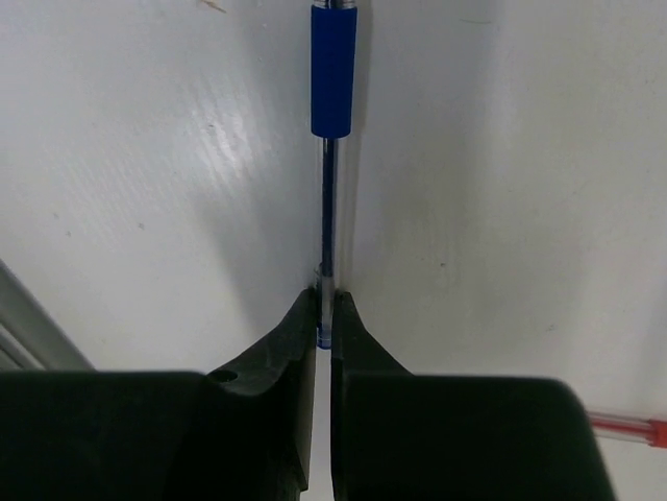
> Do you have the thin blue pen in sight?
yes
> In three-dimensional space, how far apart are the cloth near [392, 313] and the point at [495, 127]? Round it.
I'd need a view that shows the cloth, and this one doesn't.
